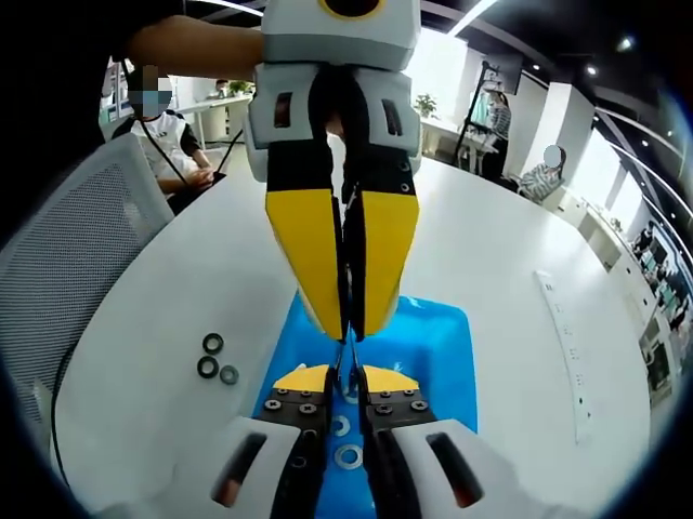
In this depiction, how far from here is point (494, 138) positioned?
153.2cm

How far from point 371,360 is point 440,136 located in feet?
9.525

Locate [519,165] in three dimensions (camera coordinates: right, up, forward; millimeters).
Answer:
(2978, 1717, 2868)

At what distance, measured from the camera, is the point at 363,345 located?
17.6 centimetres

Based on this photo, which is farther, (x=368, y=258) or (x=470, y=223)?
(x=470, y=223)

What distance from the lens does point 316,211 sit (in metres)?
0.067

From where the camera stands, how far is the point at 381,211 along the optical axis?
7.2cm

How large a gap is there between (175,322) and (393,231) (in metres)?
0.200

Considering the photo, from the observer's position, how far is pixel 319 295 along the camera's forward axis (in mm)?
66

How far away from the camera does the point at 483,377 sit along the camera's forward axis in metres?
0.164

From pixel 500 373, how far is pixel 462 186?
0.476 metres

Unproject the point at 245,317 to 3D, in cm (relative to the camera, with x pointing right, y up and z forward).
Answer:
(-8.8, -4.5, 17.9)

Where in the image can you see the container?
(433, 346)

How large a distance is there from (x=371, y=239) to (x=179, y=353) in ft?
0.594

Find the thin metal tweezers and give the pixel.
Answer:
(344, 358)

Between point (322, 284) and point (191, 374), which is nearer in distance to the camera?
point (322, 284)

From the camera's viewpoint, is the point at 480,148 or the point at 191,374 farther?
the point at 480,148

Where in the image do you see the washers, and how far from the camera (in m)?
(212,362), 0.144 m

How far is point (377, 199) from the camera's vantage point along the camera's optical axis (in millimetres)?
72

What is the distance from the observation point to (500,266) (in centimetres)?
28.9
